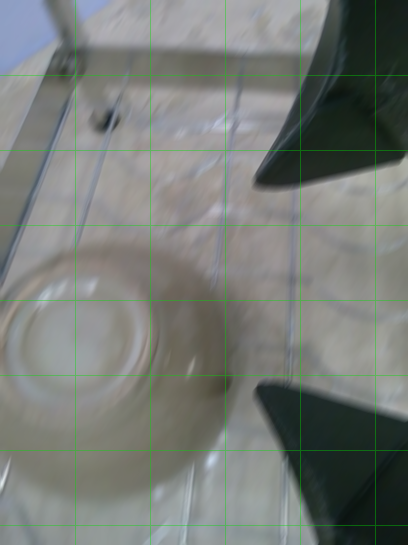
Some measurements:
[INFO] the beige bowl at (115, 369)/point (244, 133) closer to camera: the beige bowl at (115, 369)
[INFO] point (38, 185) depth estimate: 21.0 cm
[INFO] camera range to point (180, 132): 28.1 cm
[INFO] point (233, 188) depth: 25.6 cm
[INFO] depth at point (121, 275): 11.6 cm
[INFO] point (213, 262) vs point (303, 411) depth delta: 11.5 cm
